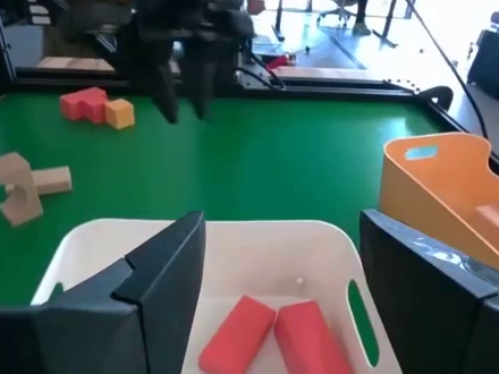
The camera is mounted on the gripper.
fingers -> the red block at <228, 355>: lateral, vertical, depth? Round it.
0.03 meters to the left, 0.14 meters down and 0.08 meters forward.
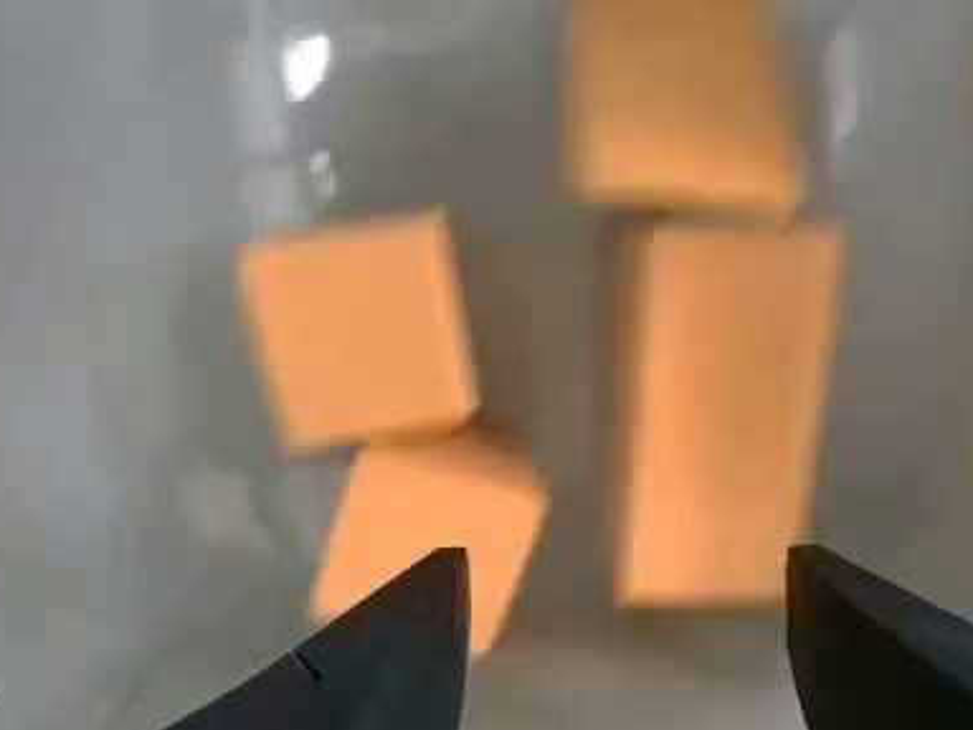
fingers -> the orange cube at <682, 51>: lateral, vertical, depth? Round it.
0.00 meters to the right, 0.07 meters up and 0.03 meters forward.
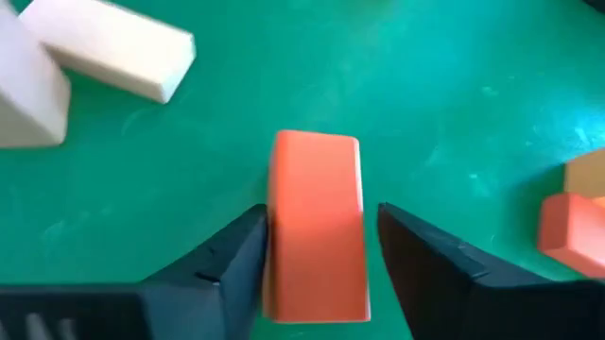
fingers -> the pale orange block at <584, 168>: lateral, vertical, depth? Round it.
0.13 meters to the right, 0.00 meters up and 0.04 meters forward.
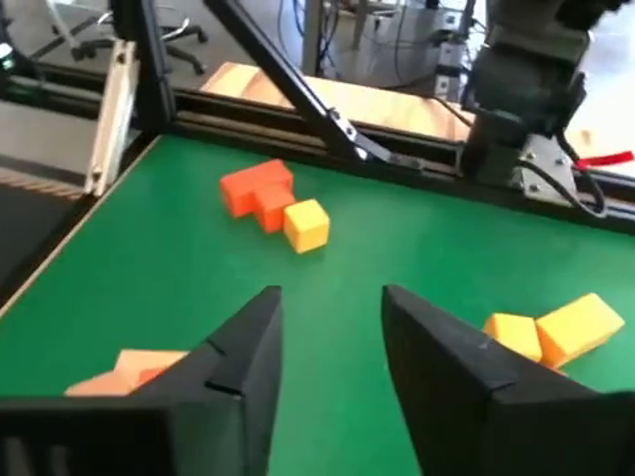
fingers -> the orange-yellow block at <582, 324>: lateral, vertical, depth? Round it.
0.19 meters to the right, 0.11 meters down and 0.16 meters forward.
